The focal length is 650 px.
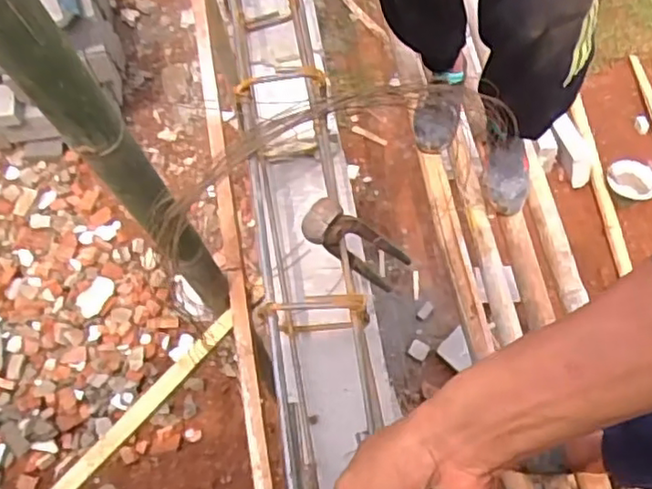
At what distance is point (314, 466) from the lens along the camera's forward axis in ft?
1.854

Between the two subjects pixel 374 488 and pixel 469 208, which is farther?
pixel 469 208

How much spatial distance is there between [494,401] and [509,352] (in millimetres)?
28

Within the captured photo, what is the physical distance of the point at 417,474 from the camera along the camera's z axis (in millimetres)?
370

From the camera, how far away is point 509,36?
3.157ft

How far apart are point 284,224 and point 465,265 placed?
737 millimetres

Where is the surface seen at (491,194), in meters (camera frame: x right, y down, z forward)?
(0.338, -0.101, 1.316)

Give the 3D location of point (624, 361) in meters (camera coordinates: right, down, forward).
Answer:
(0.154, 0.061, 0.332)

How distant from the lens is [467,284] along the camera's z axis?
4.371 feet

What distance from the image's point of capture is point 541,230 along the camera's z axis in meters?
1.319

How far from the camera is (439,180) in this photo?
4.639ft

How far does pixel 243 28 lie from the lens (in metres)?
0.763

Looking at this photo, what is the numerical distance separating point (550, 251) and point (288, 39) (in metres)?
0.781

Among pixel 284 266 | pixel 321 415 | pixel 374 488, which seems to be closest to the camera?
pixel 374 488

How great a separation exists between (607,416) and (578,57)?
813mm

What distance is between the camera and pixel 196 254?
3.855 ft

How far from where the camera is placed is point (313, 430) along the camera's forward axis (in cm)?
60.2

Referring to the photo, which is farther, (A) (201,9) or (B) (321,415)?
(A) (201,9)

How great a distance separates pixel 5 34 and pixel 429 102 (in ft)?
3.299

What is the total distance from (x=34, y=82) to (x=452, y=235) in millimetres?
898

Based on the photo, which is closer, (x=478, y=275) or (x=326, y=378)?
(x=326, y=378)

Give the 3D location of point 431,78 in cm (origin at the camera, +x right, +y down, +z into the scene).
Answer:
(23.0, -35.9, 141.0)

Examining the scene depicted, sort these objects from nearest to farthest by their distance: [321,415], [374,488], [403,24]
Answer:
[374,488] < [321,415] < [403,24]
